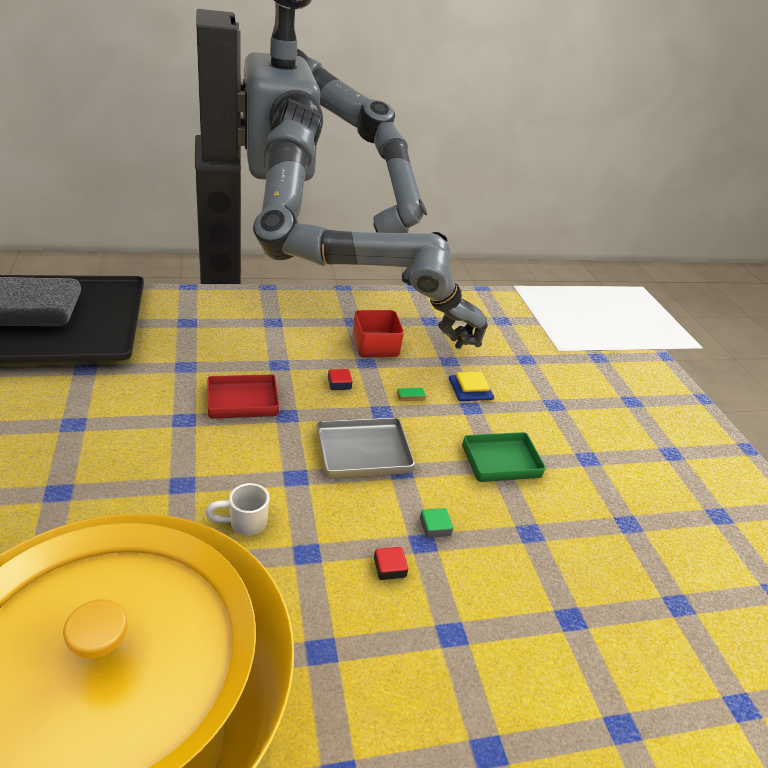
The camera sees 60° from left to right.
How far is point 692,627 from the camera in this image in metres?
1.002

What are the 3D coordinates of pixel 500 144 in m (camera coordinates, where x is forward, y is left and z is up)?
(3.221, -0.568, 1.167)

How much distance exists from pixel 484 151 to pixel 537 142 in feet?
0.893

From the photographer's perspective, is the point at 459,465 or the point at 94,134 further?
the point at 94,134

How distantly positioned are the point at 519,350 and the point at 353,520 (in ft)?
2.172

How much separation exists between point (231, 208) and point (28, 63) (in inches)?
60.68

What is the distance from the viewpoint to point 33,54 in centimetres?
258.5

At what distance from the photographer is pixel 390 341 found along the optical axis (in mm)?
1420

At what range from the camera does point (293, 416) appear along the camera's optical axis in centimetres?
125.9

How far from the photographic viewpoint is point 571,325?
165.7cm

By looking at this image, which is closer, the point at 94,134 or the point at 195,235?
the point at 94,134

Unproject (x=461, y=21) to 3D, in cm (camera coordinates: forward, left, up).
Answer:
(283.5, -33.2, 155.5)

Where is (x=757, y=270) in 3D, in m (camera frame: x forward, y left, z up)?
(3.966, -2.241, 0.681)

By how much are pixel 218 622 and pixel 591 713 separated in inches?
20.28

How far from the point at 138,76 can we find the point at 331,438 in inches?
87.15

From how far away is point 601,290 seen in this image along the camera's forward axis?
182.8 centimetres

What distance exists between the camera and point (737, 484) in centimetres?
127.1

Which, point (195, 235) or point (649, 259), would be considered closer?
point (195, 235)

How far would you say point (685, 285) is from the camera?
12.059 ft

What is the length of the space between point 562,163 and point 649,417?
2.311 metres

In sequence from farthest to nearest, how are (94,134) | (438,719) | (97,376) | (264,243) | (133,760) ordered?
1. (94,134)
2. (264,243)
3. (97,376)
4. (438,719)
5. (133,760)

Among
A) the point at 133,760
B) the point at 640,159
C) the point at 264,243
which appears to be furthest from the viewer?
the point at 640,159

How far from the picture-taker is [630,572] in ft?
3.507
